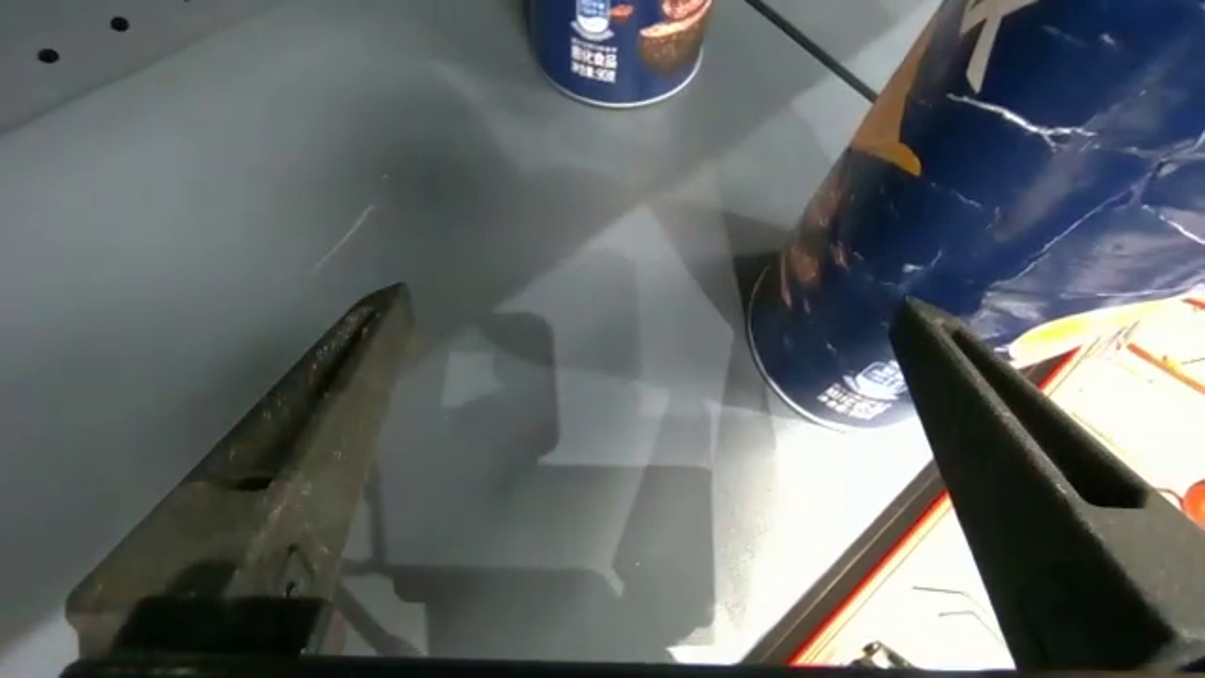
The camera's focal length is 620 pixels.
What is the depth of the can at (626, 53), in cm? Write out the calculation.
True size ≈ 6.1 cm
Edge pixels: (535, 53), (701, 53)
Apparent size = 701 - 535 = 166 px
Distance = focal length · true size / apparent size = 620 · 6.1 / 166 = 22.8 cm
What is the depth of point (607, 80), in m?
0.22
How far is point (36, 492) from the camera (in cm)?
17.1
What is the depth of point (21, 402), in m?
0.18
